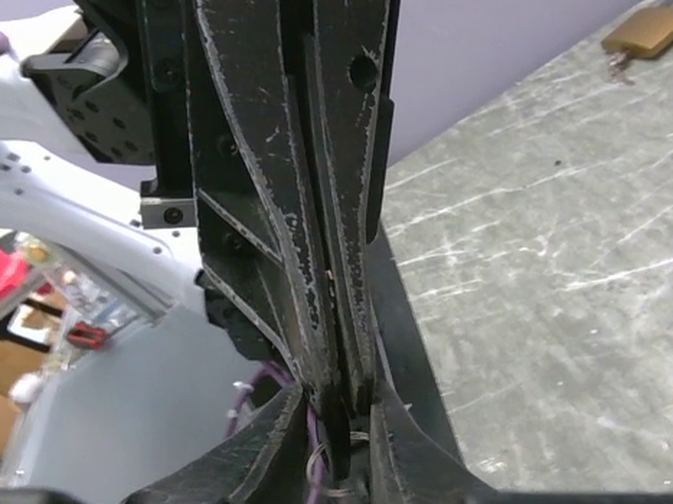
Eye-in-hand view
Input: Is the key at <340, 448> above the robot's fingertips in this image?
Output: No.
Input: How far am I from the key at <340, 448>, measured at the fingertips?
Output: That's about 1.7 cm.
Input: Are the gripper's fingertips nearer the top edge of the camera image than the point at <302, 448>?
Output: Yes.
